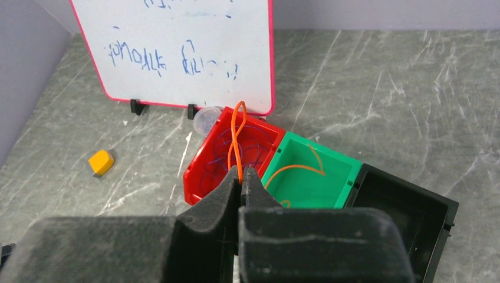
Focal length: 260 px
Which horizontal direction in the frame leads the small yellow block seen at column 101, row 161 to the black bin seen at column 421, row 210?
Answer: Right
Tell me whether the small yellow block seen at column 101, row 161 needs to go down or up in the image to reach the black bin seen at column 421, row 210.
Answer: Down
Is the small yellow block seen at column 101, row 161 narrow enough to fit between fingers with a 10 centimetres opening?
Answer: Yes
